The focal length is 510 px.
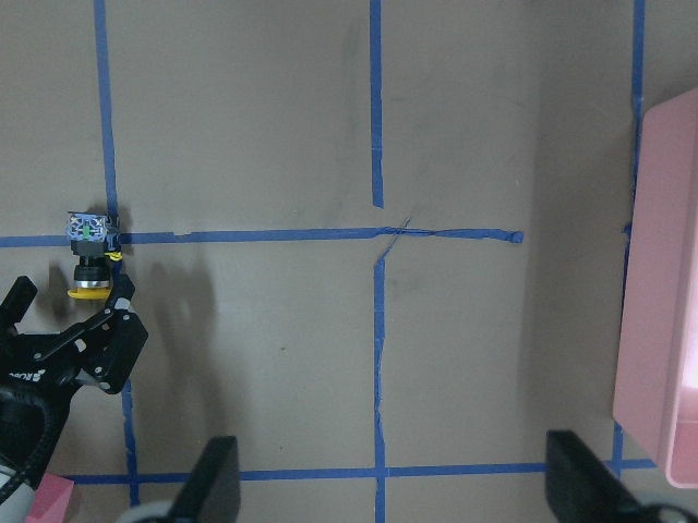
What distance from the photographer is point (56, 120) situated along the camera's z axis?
45.1cm

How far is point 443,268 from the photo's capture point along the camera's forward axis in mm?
473

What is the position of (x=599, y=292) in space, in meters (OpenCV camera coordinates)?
(0.235, 0.028, 0.478)

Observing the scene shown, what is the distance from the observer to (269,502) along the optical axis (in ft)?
1.639

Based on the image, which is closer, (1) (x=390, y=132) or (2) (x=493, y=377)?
(1) (x=390, y=132)

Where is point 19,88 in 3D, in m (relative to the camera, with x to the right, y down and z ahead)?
(-0.294, -0.155, 0.447)

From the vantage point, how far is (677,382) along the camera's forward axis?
38.7 centimetres

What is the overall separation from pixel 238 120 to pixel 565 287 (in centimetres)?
33.9

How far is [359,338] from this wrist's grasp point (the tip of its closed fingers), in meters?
0.320

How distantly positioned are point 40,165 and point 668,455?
0.584m

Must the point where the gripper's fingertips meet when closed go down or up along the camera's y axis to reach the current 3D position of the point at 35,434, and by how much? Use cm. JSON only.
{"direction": "down", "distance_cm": 5.6}

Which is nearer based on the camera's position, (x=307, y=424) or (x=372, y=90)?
(x=372, y=90)

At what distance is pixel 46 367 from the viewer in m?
0.352

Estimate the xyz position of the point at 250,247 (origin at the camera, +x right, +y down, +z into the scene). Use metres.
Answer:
(-0.092, -0.014, 0.468)

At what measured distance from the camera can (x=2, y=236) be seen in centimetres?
46.4

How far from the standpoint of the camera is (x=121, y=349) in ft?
1.220

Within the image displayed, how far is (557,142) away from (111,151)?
0.404m

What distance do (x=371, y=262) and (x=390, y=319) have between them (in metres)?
0.058

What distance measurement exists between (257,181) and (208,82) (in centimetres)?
9.7

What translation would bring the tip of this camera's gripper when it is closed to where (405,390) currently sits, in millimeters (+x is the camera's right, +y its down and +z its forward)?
(41, 65, 327)

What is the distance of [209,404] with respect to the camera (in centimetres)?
48.6

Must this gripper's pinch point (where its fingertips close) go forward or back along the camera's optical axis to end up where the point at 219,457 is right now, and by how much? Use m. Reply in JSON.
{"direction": "back", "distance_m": 0.029}

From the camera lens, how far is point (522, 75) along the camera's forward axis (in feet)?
1.483

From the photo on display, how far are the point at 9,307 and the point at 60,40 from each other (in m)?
0.236

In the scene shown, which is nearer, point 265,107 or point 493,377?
point 265,107
